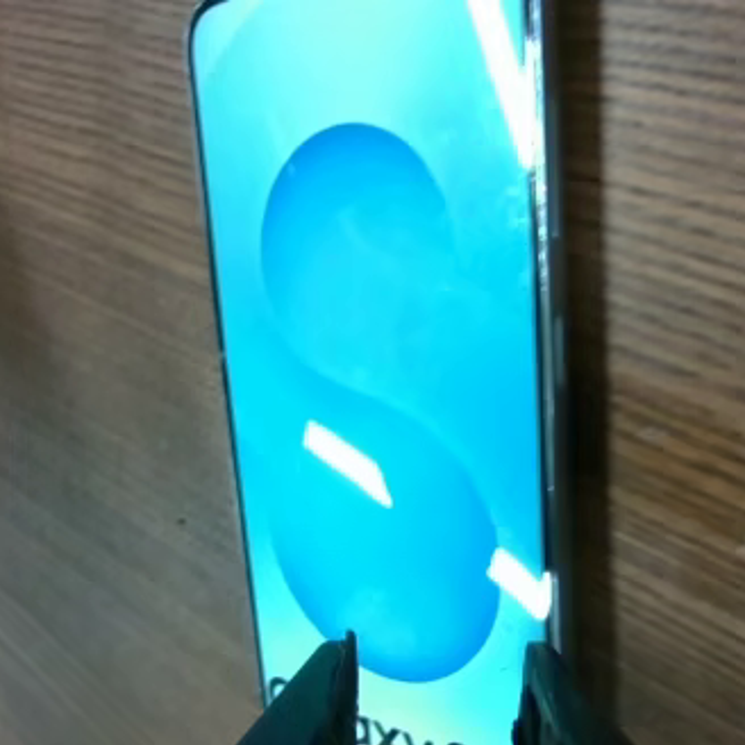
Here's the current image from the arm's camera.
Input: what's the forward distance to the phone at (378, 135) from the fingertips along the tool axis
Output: 4.3 centimetres
